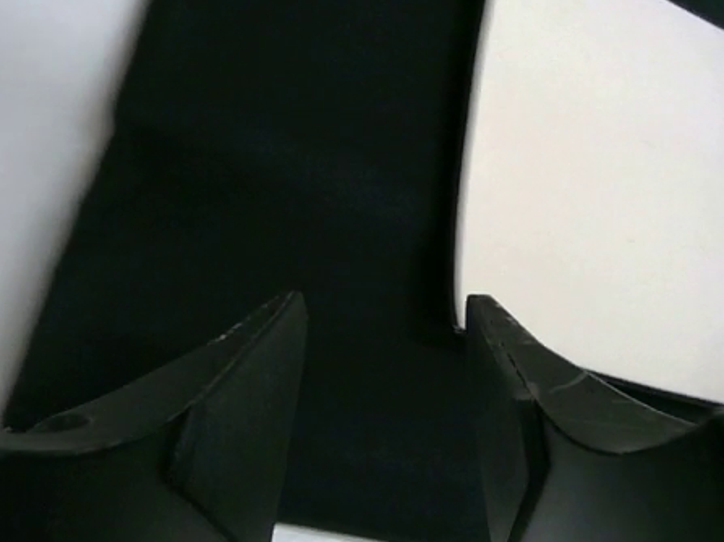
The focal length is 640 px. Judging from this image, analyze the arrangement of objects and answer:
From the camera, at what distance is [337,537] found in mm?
220

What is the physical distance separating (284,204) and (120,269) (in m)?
0.056

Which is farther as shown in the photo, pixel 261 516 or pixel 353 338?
pixel 353 338

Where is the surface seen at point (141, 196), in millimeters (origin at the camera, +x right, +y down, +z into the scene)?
(-69, -24, 206)

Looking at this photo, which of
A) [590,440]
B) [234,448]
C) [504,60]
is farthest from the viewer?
[504,60]

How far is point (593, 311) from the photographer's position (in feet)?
0.838

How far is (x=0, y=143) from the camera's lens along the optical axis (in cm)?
19.8

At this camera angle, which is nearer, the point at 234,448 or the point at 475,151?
the point at 234,448

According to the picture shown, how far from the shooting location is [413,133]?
248 mm

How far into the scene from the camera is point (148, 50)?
8.48 inches

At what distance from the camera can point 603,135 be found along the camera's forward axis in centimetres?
27.6

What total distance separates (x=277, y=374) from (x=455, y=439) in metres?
0.130

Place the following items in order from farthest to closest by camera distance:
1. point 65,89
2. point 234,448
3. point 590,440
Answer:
point 65,89, point 234,448, point 590,440

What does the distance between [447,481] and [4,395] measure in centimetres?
14.5

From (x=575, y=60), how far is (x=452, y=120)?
0.070 m

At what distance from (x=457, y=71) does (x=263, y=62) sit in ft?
0.274

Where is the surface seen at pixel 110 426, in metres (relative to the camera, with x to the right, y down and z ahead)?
(-0.029, 0.018, 0.077)

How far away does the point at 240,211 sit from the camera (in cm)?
21.5

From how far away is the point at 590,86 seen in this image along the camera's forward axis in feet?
0.905

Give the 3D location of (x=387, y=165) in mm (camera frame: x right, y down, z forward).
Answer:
(10, -40, 240)

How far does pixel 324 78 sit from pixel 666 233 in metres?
0.172

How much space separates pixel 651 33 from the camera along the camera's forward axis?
0.974 feet

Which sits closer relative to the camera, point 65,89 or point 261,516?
point 261,516
